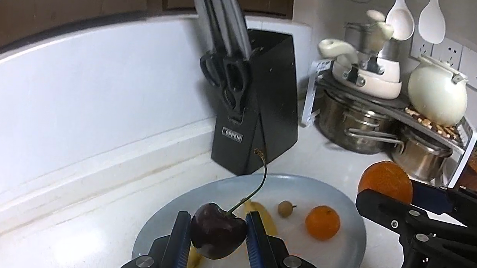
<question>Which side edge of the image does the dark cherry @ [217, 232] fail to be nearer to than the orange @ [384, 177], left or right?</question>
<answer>right</answer>
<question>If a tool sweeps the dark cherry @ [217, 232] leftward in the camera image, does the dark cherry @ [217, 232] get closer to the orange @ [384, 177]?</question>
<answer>no</answer>
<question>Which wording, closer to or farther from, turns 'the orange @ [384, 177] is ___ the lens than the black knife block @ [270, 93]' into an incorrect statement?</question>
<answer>farther from</answer>
